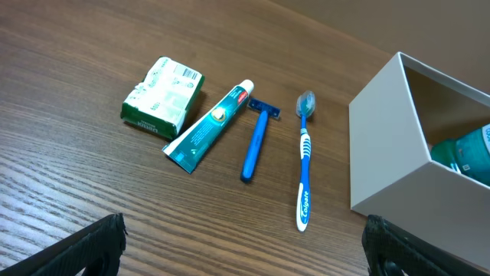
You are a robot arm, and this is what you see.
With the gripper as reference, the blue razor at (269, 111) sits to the right.
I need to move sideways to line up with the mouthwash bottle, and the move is 280mm right.
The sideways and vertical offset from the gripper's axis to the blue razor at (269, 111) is 30mm right and 34mm down.
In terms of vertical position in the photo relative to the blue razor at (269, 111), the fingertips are further down.
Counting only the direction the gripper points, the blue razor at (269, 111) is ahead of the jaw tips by 225mm.
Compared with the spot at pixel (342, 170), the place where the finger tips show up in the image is lower.
